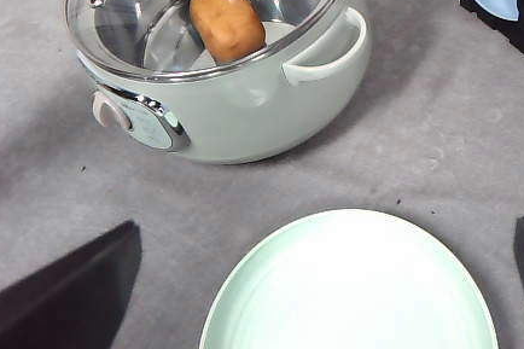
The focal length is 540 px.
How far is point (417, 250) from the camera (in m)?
0.404
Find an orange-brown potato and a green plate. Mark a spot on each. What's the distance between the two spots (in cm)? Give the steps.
Orange-brown potato: at (227, 23), depth ~ 47.1 cm
Green plate: at (348, 303), depth ~ 39.9 cm
Gap across the image ~ 23.8 cm
Depth gap = 47.1 - 39.9 = 7.2 cm
Total distance = sqrt(gap across the image**2 + depth gap**2) = sqrt(23.8**2 + 7.2**2) = 24.9 cm
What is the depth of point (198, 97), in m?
0.395
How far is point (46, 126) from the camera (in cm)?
56.5
